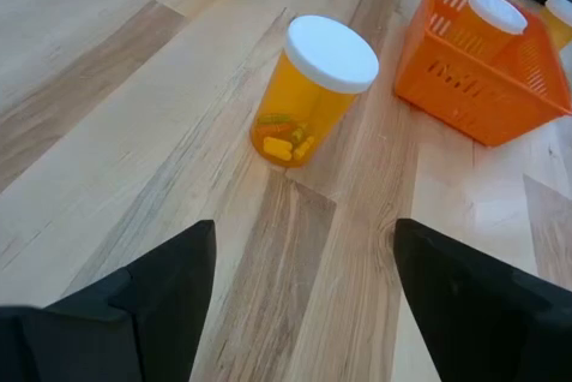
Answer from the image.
How close are the fingertips to the orange basket at (495, 100), distance-wise?
A) 73.5 centimetres
B) 32.8 centimetres
C) 21.9 centimetres
D) 49.1 centimetres
Answer:
C
How close are the fingertips to the pill bottle at (325, 71), distance-wise?
A) 7.9 centimetres
B) 4.1 centimetres
Answer:
A
